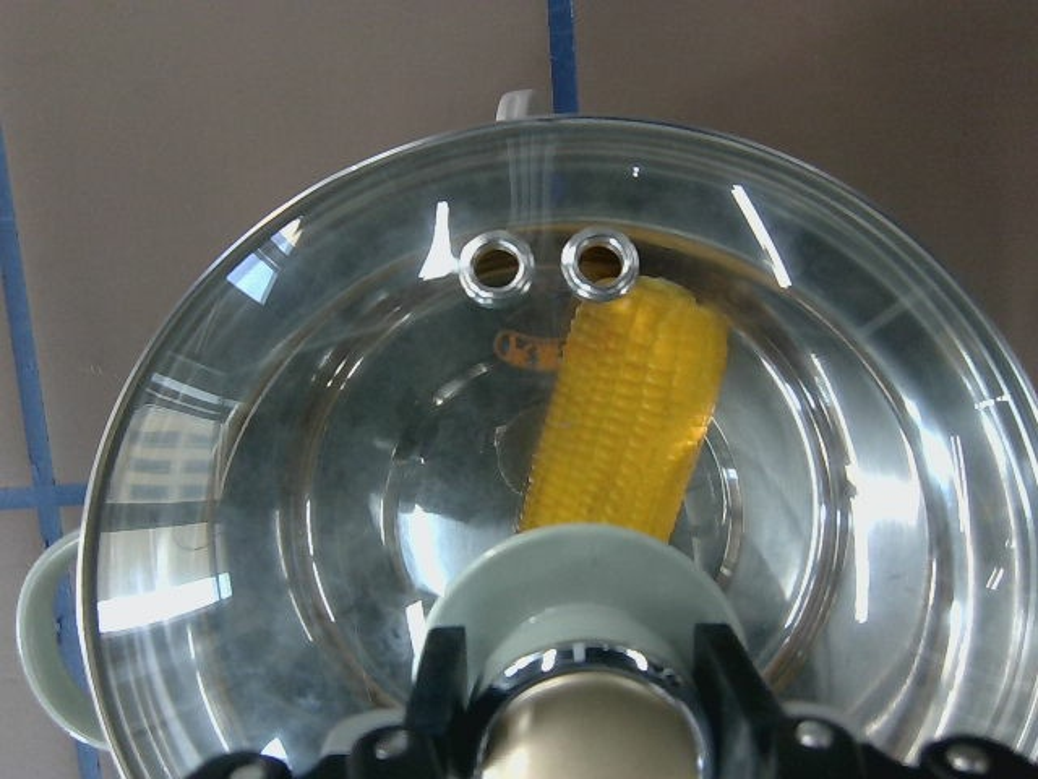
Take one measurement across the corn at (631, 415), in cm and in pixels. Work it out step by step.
Physical span ~ 4.8 cm
Edge pixels: (554, 394), (704, 435)
Apparent span = sqrt((704 - 554)**2 + (435 - 394)**2) = 156 px
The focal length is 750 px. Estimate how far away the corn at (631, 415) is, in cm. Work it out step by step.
Depth = focal length * physical span / apparent span = 750 * 4.8 / 156 = 23.1 cm
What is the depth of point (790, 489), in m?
0.272
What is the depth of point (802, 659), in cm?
26.9
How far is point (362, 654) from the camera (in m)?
0.266
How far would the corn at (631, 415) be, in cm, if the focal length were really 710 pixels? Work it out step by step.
Depth = focal length * physical span / apparent span = 710 * 4.8 / 156 = 21.8 cm
